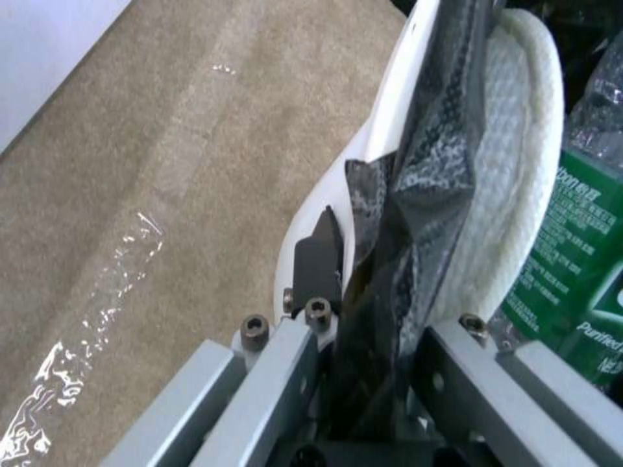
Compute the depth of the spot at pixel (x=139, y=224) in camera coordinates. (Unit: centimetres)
The depth is 47.3 centimetres.
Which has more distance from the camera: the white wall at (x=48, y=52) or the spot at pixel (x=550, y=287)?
It would be the white wall at (x=48, y=52).
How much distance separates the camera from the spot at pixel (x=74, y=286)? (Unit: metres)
Roughly 0.417 metres from the viewpoint.
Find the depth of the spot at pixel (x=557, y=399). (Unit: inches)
Depth: 2.7 inches.
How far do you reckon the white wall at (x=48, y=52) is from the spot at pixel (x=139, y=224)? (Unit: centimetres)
Best guess: 20.1 centimetres.
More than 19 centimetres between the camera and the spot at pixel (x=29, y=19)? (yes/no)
yes
